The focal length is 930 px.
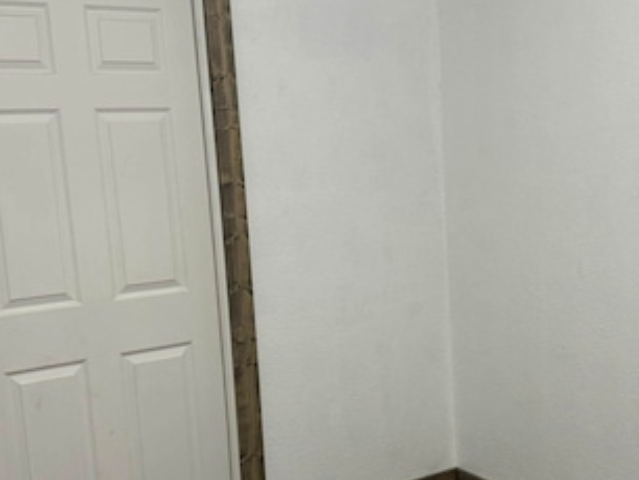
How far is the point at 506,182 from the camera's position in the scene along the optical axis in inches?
133

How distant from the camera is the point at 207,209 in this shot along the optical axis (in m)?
3.32

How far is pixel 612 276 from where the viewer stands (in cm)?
294

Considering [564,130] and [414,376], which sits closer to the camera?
[564,130]

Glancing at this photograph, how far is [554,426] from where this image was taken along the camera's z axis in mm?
3272

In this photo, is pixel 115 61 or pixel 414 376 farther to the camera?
pixel 414 376

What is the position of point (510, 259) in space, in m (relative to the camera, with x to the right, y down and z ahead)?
(0.71, 0.07, 3.40)

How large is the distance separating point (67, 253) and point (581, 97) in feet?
5.69

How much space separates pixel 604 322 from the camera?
299 centimetres

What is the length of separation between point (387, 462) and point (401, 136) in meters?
1.29

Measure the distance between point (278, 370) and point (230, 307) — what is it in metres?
0.31

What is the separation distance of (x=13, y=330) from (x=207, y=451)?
0.79 metres

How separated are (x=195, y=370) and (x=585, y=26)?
5.80 ft

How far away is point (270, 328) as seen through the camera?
339cm

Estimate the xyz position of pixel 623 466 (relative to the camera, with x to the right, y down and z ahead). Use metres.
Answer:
(1.02, 0.76, 2.98)

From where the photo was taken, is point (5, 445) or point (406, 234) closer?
point (5, 445)

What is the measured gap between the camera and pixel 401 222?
364 cm

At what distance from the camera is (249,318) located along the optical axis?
10.9 ft

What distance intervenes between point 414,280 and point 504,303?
0.40 metres

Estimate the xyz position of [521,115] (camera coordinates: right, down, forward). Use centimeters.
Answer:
(72, -44, 329)

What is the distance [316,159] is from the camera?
344 centimetres
